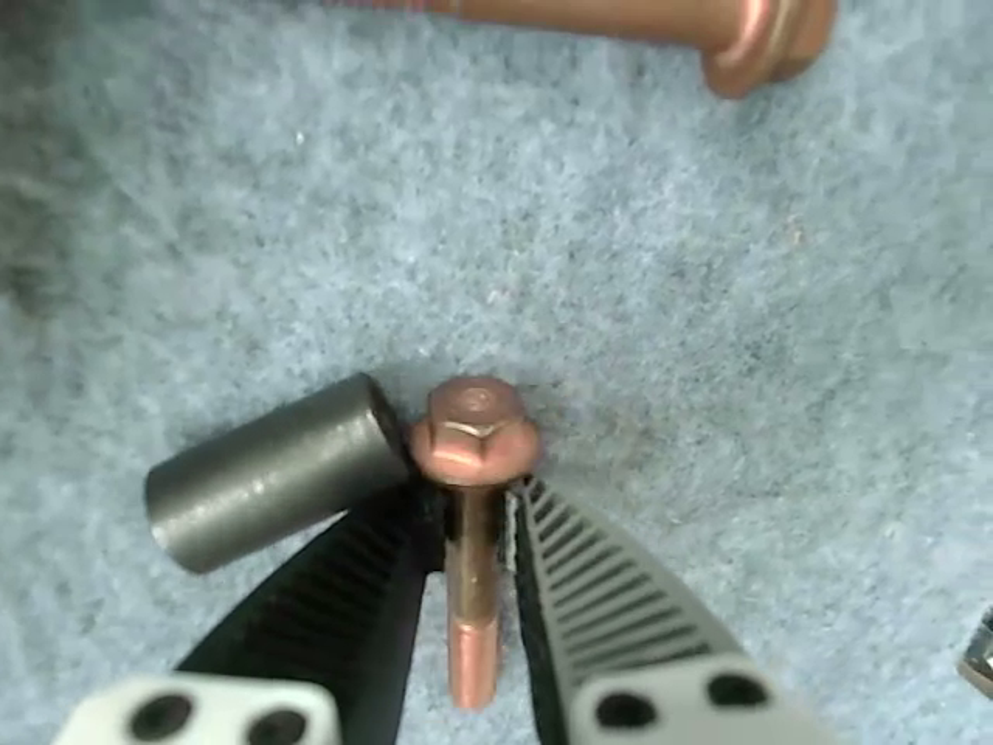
Q: How wide should I open the fingers to get around the dark grey metal sleeve?
A: about 1.7 cm
Q: Compare the depth of the copper hex-flange bolt and the dark grey metal sleeve; which is closer to the camera?
A: the dark grey metal sleeve
Q: distance from the dark grey metal sleeve seen at (x=270, y=474) to the copper hex-flange bolt seen at (x=469, y=544)?
A: about 3.7 cm
